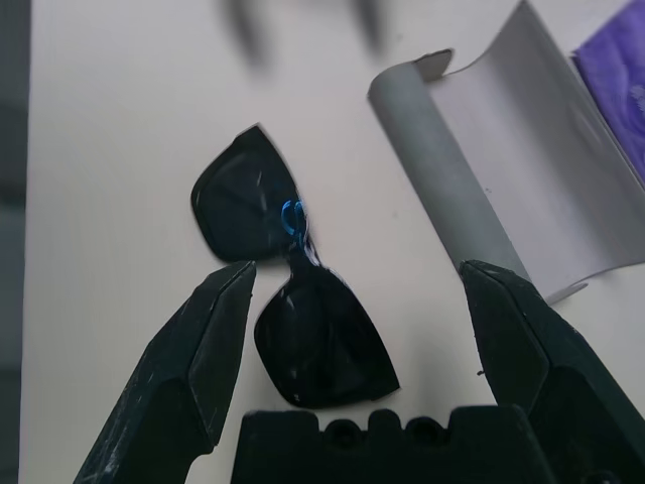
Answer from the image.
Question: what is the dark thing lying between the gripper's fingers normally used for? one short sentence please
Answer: it's worn over the eyes to shield them from bright sunlight.

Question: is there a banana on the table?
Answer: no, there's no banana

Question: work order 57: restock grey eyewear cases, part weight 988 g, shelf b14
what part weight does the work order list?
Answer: 988 g

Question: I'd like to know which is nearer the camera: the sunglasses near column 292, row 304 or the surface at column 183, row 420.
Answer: The surface at column 183, row 420 is nearer.

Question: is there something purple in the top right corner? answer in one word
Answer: yes

